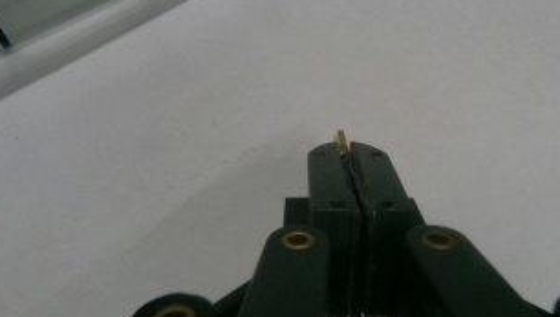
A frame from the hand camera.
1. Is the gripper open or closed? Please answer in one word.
Closed
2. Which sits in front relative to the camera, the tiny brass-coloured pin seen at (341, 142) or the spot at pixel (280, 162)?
tiny brass-coloured pin seen at (341, 142)
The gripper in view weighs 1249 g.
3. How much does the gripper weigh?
The gripper weighs 1249 g.
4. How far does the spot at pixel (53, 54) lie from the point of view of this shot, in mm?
152
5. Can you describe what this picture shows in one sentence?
A black robot gripper holds a tiny gold-coloured piece at its fingertips above a plain, pale surface.
